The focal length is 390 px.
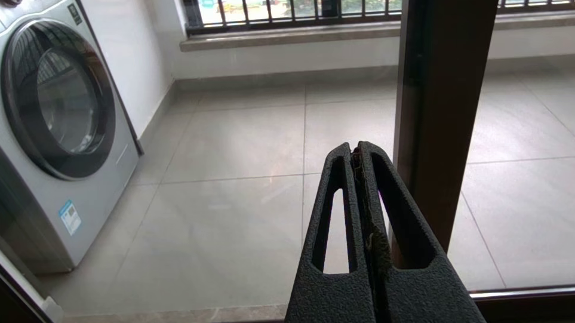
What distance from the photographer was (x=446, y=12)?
1.475 ft

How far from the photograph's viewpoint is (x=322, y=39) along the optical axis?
6.727 ft

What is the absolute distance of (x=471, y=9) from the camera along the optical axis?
44.7 centimetres

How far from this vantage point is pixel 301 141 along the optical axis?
168.6 cm

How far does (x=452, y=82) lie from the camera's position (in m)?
0.51

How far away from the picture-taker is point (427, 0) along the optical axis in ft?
1.47

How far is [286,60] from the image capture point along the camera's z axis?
7.132 ft

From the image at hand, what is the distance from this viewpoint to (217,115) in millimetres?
1920
